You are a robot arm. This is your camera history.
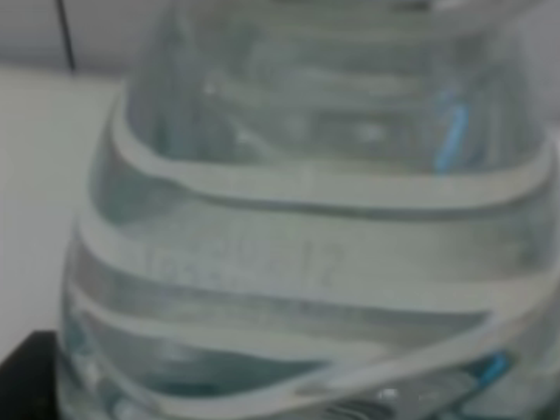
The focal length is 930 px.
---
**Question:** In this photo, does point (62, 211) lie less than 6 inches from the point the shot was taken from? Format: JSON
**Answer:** {"answer": false}

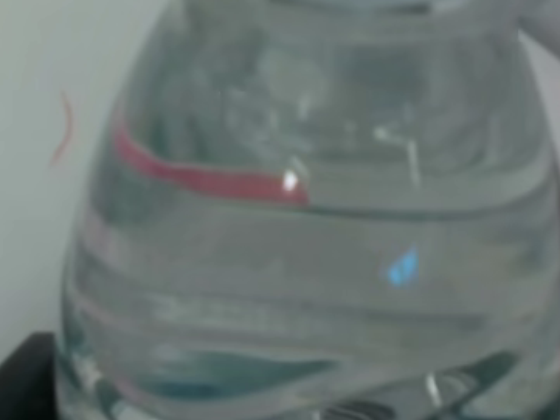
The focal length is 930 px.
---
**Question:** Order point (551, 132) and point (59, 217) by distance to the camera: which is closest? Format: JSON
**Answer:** {"answer": "point (59, 217)"}

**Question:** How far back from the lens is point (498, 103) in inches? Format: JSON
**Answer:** {"answer_in": 13.6}

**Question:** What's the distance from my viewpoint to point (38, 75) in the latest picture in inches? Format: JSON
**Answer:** {"answer_in": 12.8}

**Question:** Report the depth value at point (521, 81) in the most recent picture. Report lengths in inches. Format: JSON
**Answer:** {"answer_in": 13.9}

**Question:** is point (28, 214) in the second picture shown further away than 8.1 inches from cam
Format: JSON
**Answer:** {"answer": true}

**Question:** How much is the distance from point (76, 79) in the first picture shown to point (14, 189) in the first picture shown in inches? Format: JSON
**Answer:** {"answer_in": 2.7}

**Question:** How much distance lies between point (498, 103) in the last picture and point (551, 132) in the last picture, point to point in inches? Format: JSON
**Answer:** {"answer_in": 0.9}

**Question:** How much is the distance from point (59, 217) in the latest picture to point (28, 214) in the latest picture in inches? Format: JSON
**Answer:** {"answer_in": 0.4}

